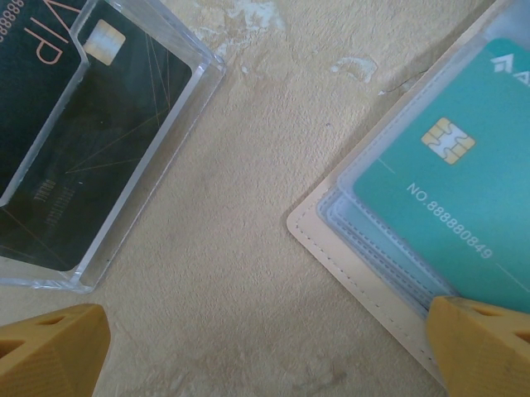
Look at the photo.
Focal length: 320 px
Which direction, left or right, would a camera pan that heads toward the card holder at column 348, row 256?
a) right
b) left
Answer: a
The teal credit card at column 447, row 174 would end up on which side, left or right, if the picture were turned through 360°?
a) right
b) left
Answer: a
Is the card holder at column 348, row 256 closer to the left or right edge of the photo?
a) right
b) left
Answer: a
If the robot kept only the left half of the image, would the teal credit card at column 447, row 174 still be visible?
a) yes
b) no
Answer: b
